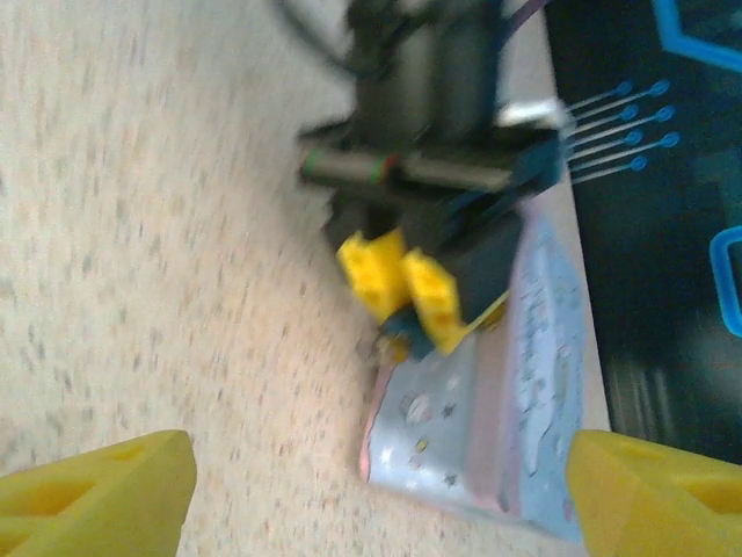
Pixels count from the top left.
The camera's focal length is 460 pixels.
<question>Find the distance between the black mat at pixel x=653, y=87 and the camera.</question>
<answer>612 mm</answer>
